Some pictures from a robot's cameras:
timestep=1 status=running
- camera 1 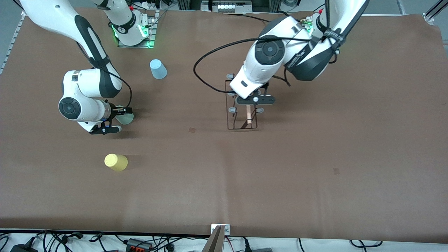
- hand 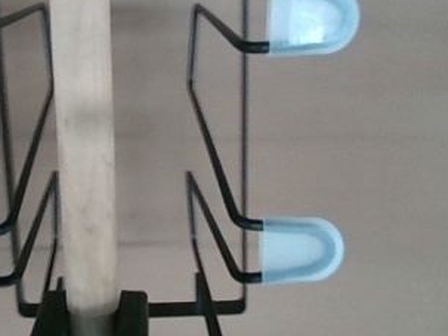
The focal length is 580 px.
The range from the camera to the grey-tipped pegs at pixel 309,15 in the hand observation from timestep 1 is fifteen centimetres.
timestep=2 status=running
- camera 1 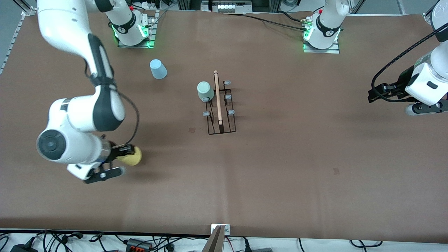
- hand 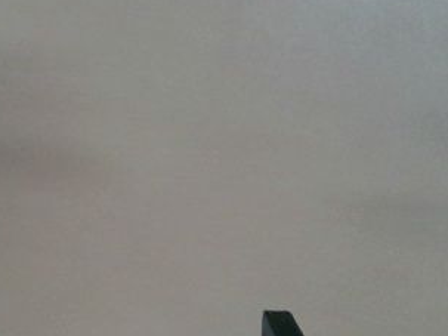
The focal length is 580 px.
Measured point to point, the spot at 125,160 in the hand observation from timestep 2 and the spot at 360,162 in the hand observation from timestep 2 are twenty-three centimetres apart.
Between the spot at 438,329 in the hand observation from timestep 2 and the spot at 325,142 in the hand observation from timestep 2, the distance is twenty-three centimetres.
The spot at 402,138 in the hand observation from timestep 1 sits forty-seven centimetres from the camera.
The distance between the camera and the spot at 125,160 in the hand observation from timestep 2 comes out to fifty-five centimetres.
